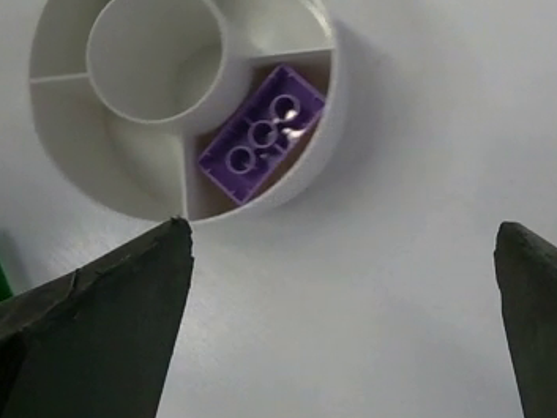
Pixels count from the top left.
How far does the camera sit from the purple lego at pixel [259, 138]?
30.1cm
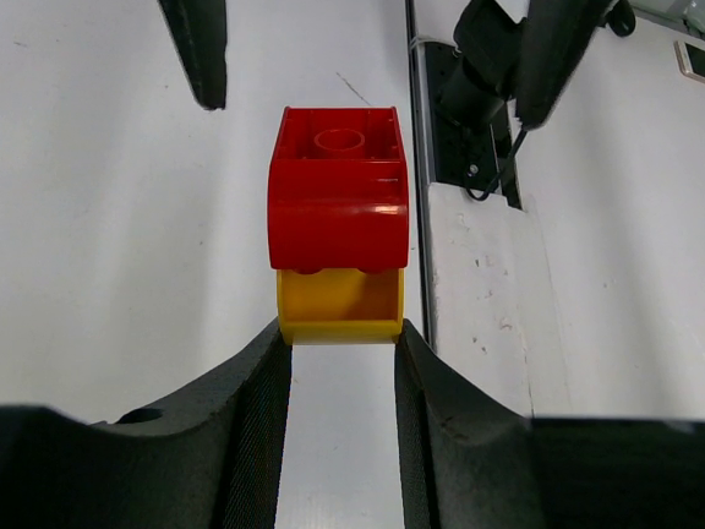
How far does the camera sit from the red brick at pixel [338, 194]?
10.8cm
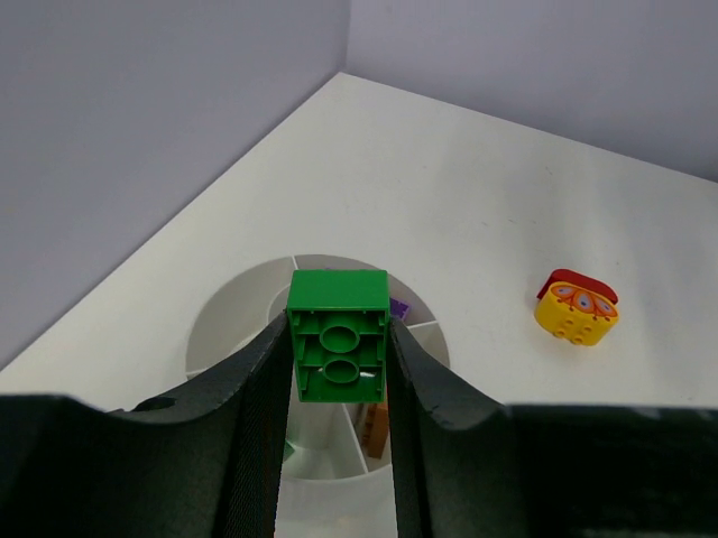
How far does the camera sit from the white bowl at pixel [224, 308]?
27.5cm
